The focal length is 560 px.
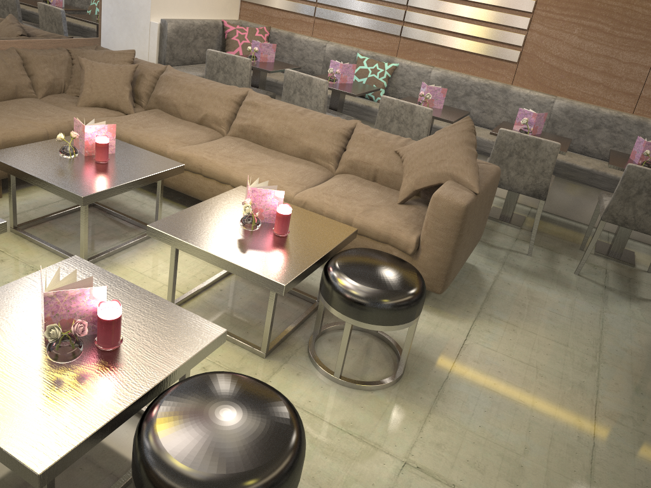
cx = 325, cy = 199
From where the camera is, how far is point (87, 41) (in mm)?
4279

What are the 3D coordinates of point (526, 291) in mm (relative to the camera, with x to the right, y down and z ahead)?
(1139, 524, 3191)

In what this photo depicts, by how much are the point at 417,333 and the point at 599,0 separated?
3263 millimetres

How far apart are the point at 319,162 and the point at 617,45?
2719 mm

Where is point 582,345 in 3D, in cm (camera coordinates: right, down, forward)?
(126, 72, 277)

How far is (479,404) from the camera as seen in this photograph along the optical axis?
2.24 metres

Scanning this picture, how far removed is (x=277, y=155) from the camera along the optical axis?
3391mm

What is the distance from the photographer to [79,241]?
286 centimetres

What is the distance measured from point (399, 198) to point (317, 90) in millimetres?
1369

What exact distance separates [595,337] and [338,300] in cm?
156

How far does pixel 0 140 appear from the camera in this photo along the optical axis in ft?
9.73

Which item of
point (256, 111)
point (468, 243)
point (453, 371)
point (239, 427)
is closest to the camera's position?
point (239, 427)

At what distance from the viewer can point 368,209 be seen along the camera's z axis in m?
2.86

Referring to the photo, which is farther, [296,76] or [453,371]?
[296,76]

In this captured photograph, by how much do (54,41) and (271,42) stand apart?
2123 millimetres

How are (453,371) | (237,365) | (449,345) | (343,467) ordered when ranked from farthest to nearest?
(449,345) → (453,371) → (237,365) → (343,467)

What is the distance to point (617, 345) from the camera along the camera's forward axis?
283cm

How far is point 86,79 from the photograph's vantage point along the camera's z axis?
11.9 feet

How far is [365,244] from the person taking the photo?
9.23 ft

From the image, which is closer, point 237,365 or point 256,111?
point 237,365

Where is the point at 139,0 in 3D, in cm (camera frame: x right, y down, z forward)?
(-158, -169, 477)

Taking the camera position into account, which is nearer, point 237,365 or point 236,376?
point 236,376

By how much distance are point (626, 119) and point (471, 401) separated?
3.08 metres
